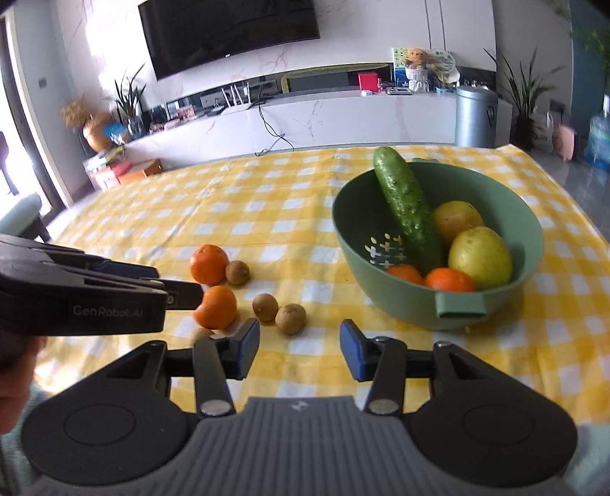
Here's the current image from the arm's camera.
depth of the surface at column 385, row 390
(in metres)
0.063 metres
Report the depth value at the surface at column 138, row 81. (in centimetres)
169.1 centimetres
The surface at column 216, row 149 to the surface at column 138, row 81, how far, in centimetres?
100.0 centimetres
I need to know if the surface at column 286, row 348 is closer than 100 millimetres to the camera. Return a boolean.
False
